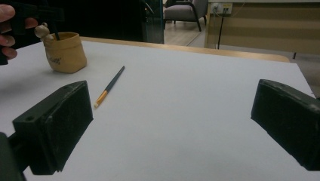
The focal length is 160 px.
Input: Check whether the distance from the camera to the tan cup near column 65, row 52 is below 700mm.
Output: yep
Input: Roughly how much farther back than the surface at column 86, row 91 is the surface at column 133, row 83? Report lengths in millimeters. Digits only.
Output: 242
Input: Camera distance of the surface at column 234, row 119? Report lengths in millimeters. Digits only.
Output: 226
Input: Can you tell how far the surface at column 190, row 69 is from the camera? Report lengths in millimeters. Digits only.
Output: 366
